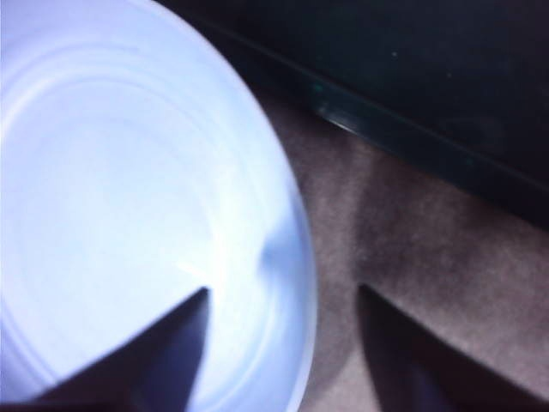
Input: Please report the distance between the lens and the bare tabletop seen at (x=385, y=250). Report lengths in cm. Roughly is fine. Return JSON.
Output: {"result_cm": 13}
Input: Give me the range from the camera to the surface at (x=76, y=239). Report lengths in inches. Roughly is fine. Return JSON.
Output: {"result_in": 7}
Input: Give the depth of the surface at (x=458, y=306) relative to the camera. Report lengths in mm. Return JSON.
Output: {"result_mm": 120}
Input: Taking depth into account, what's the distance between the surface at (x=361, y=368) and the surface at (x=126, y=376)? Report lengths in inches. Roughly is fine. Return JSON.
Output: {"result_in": 3}
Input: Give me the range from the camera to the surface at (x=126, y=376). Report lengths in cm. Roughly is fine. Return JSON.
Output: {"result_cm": 7}
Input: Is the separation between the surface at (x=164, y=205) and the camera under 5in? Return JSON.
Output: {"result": false}
